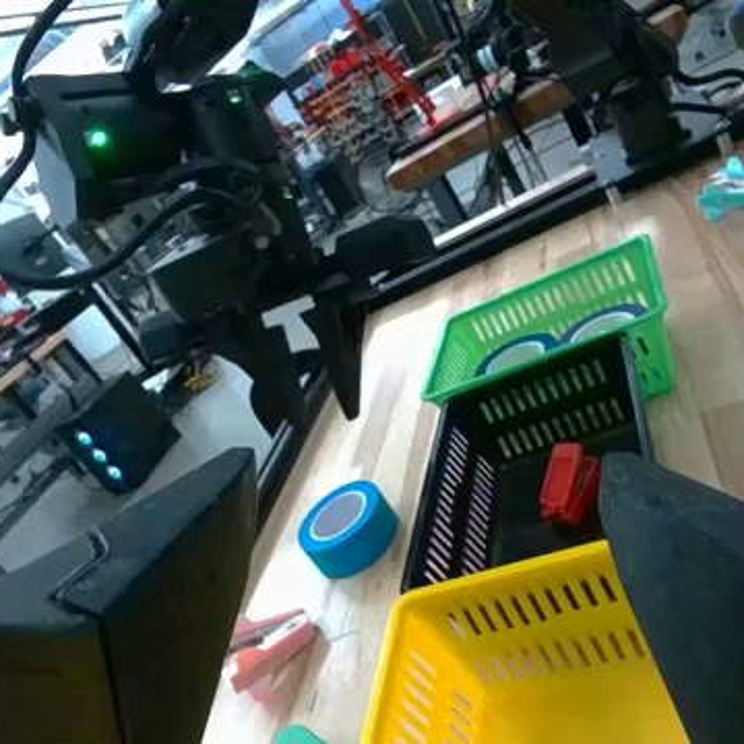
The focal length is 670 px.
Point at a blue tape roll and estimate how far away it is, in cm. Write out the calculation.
Position in the image: (350, 525)
Opposite edges: (311, 559), (386, 501)
Size in the image = sqrt((386 - 311)^2 + (559 - 501)^2) = 95 px
Physical size ≈ 5.8 cm
Depth = focal length * physical size / size in the image = 670 * 5.8 / 95 = 40.9 cm
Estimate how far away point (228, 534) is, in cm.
9.0
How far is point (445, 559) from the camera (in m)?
0.318
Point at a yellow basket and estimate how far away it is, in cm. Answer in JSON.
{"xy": [515, 662], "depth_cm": 27.3}
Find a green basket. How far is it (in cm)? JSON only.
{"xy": [610, 280], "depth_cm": 45.4}
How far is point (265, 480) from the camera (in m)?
0.554
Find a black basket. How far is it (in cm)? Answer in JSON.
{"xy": [565, 401], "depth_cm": 38.4}
